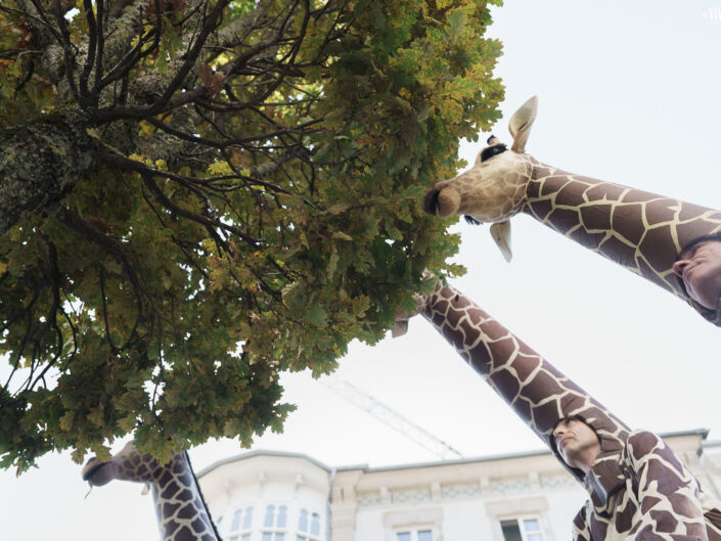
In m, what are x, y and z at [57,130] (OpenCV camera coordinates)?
(-2.06, -0.95, 3.74)

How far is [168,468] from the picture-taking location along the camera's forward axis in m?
7.05

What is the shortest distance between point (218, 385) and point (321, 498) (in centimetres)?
994

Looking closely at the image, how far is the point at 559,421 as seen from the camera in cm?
457

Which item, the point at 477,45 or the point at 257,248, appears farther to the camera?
the point at 257,248

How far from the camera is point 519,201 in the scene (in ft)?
15.5

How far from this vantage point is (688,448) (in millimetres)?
12984

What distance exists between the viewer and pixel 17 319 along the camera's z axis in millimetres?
5535

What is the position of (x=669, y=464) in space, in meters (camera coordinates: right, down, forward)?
(2.04, 1.28, 3.63)

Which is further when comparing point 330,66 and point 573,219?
point 573,219

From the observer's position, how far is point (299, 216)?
3.67 m

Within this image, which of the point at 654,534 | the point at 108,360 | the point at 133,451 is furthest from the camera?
the point at 133,451

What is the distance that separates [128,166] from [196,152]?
1.02 meters

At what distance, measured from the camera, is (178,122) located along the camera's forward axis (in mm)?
5668

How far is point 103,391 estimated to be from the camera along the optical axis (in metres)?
4.99

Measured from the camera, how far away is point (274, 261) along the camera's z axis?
14.0 feet

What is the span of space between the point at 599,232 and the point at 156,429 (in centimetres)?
398

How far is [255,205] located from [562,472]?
434 inches

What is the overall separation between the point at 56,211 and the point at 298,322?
1992 millimetres

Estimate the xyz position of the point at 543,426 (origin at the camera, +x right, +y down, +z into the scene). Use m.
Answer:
(1.56, 1.33, 4.69)

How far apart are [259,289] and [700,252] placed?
317 cm

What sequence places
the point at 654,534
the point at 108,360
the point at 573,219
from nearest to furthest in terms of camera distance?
the point at 654,534
the point at 573,219
the point at 108,360
